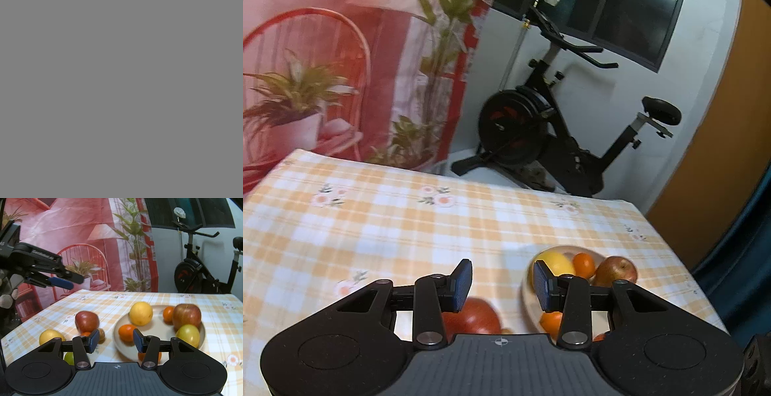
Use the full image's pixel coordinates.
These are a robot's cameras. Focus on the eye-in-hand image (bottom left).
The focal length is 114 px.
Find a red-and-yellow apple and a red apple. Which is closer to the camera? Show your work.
Red-and-yellow apple: pixel (187, 316), depth ≈ 18.0 cm
Red apple: pixel (87, 321), depth ≈ 24.1 cm
Compare the depths: 18.0 < 24.1
Closer to the camera: red-and-yellow apple
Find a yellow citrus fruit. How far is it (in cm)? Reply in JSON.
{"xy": [141, 313], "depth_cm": 24.3}
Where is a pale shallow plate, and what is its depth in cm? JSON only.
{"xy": [158, 314], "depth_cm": 28.7}
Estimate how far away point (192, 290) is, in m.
1.09
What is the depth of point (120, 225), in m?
0.72
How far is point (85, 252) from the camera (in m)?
0.69
